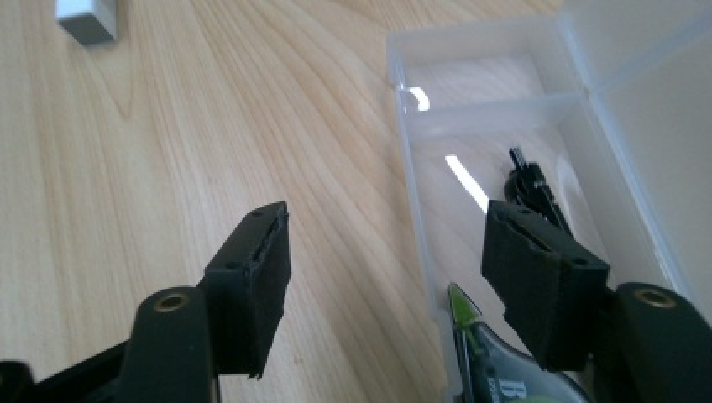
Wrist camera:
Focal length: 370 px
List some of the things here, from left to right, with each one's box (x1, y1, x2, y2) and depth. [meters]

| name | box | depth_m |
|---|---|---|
| clear plastic box | [388, 0, 712, 401] | 0.157 |
| green black tool | [448, 284, 589, 403] | 0.105 |

